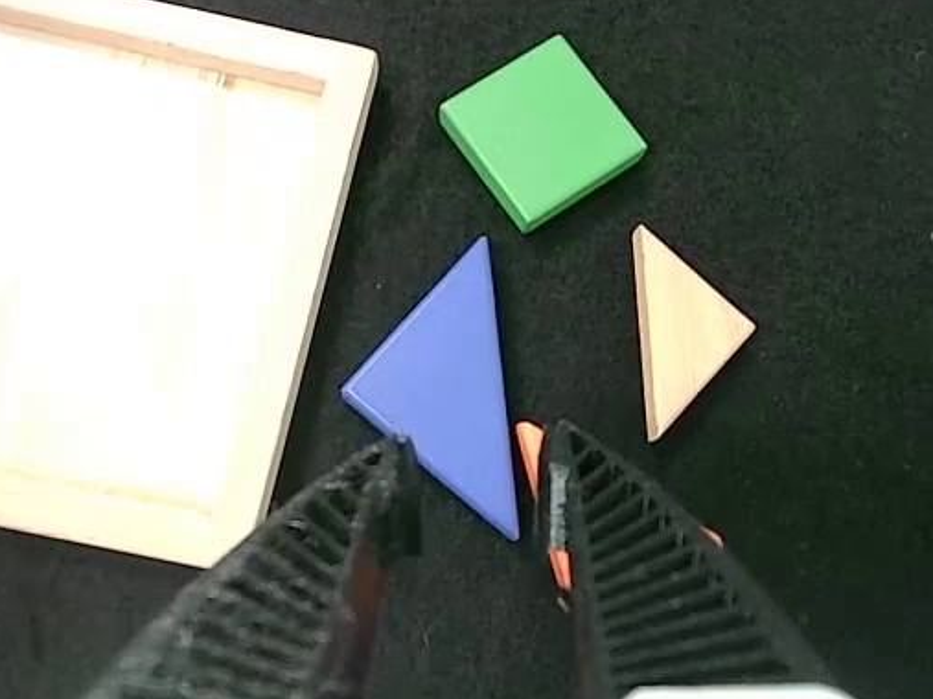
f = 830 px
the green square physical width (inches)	1.4
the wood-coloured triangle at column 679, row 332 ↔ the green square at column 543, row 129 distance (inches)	2.2
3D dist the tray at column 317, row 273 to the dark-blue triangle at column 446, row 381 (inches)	1.5
